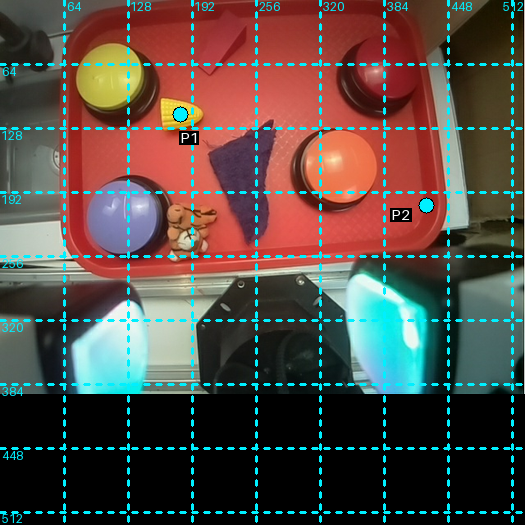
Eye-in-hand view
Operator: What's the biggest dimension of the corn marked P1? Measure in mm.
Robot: Approximately 41 mm.
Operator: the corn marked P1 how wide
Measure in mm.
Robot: Approximately 27 mm.
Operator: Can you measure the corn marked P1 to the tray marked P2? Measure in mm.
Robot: Approximately 282 mm.
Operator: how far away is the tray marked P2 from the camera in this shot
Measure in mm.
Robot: Approximately 293 mm.
